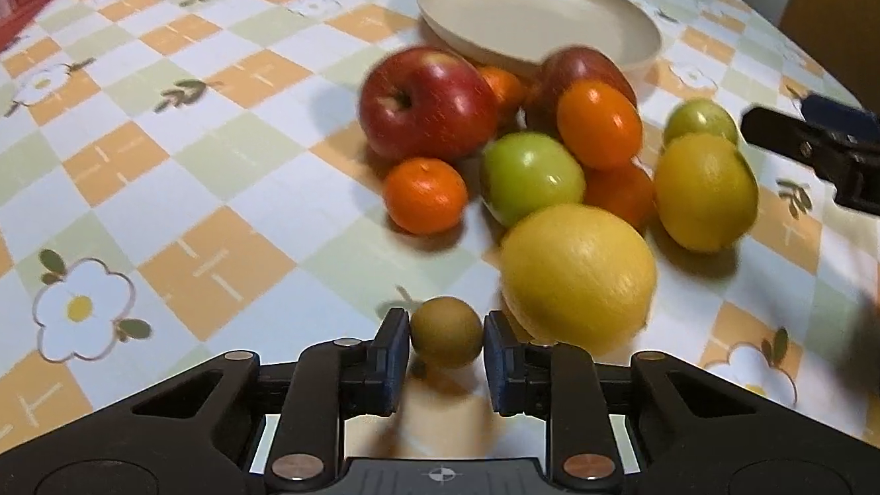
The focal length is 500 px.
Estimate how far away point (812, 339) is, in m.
0.201
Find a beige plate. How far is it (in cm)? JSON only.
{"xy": [506, 15], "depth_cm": 38.7}
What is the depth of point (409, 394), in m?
0.175
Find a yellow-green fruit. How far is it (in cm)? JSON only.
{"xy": [576, 266], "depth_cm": 16.3}
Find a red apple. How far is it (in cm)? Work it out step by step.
Pixel: (425, 102)
Opposite edges: (358, 103), (497, 103)
Size in the image = 497 - 358 = 139 px
Actual size: about 6.7 cm
Distance = focal length * actual size / size in the image = 500 * 6.7 / 139 = 24.1 cm
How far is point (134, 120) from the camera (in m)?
0.267
